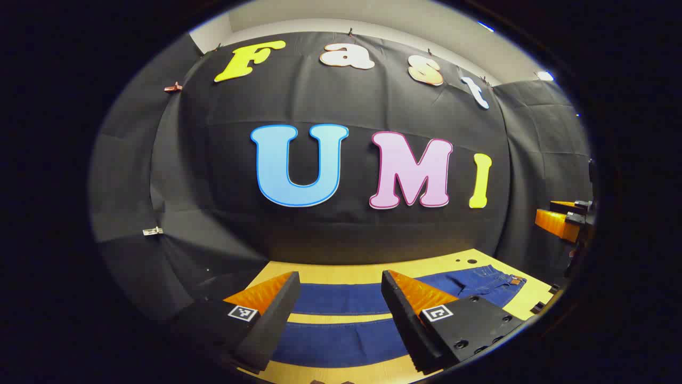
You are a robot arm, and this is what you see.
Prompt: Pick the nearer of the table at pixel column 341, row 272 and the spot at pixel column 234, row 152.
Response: the spot at pixel column 234, row 152

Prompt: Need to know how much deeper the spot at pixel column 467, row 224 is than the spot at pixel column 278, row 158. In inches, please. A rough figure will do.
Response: ~4 in

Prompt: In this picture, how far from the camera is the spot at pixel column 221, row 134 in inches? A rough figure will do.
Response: ~21 in

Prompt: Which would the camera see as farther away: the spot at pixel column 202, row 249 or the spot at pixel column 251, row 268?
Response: the spot at pixel column 251, row 268

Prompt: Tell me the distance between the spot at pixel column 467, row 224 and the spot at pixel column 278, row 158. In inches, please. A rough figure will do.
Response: ~36 in

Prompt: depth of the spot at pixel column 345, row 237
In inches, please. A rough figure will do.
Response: ~26 in

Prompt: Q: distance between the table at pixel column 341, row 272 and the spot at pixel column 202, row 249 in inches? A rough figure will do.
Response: ~25 in

